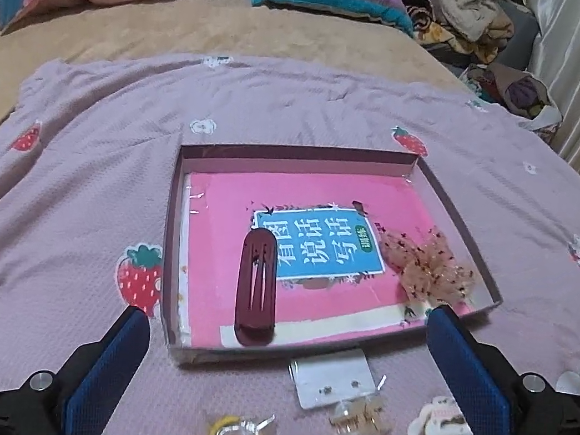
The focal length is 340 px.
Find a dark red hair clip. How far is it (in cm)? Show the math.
Pixel: (256, 288)
Opposite edges: (237, 286), (275, 287)
Size in pixels = √((275 − 237)² + (287 − 286)²) = 38 px
Actual size ≈ 3.3 cm
Distance from the camera = focal length × actual size / size in pixels = 340 × 3.3 / 38 = 29.5 cm
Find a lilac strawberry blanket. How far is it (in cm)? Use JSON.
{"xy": [36, 219], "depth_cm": 28.2}
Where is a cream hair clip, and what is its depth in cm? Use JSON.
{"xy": [436, 421], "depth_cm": 20.7}
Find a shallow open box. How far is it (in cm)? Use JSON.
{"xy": [447, 202], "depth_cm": 37.2}
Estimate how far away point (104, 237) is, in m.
0.291
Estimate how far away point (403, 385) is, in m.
0.248
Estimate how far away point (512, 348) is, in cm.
28.0
